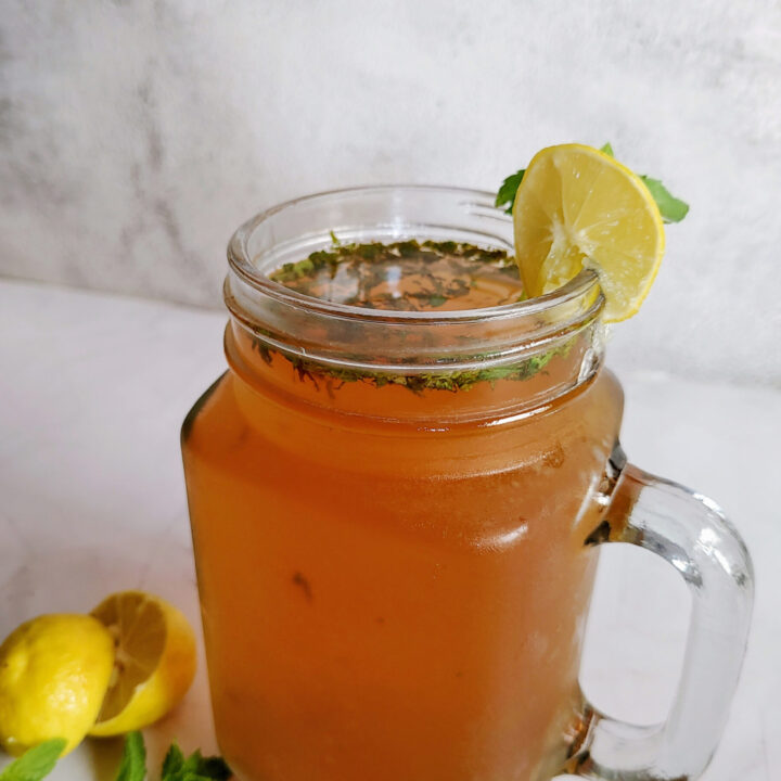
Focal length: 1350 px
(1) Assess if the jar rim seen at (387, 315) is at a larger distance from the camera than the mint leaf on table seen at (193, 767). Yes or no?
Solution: No.
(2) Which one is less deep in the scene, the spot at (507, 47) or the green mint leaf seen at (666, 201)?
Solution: The green mint leaf seen at (666, 201), it seems.
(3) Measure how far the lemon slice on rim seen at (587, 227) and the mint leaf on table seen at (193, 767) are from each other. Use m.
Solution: Close to 0.144 m.
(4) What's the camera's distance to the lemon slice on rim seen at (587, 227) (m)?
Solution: It's about 0.257 m away.
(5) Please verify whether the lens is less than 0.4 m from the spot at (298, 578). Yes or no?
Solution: Yes.
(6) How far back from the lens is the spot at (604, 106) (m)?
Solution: Around 0.410 m.
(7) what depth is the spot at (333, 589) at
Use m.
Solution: It's about 0.256 m away.
